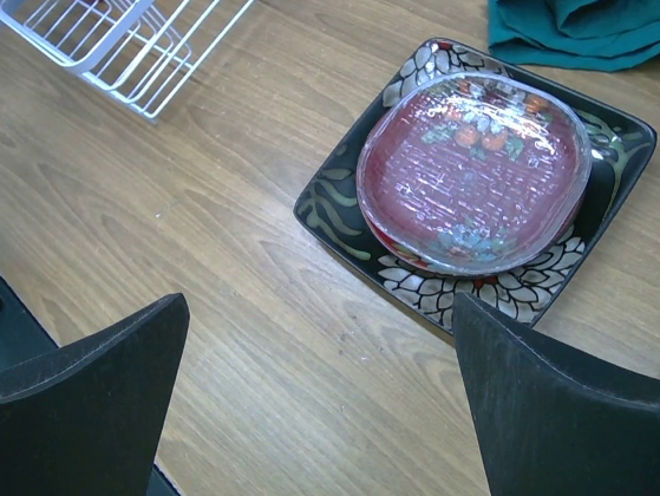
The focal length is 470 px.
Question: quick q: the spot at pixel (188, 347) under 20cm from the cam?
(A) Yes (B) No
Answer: (B)

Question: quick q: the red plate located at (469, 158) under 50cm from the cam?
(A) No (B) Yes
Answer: (B)

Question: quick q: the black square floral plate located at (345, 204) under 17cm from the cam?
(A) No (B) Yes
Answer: (A)

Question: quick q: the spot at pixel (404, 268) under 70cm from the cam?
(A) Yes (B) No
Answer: (A)

